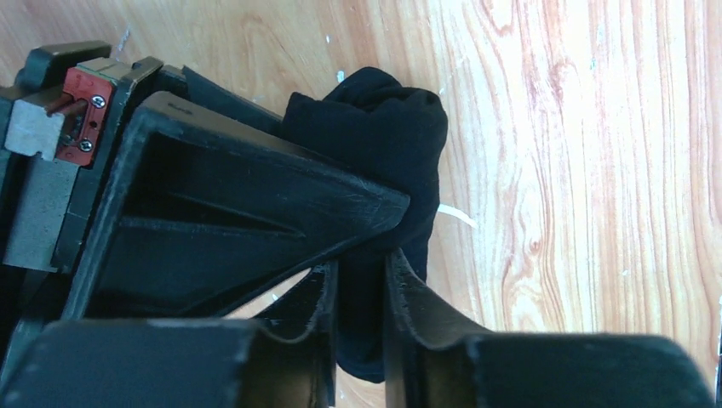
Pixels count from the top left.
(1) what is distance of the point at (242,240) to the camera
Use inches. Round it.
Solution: 4 inches
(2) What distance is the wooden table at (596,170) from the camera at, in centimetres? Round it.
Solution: 15 centimetres
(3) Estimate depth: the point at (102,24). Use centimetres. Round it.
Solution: 15 centimetres
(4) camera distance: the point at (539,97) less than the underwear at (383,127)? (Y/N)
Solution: N
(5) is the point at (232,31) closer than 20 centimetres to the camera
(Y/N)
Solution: Y
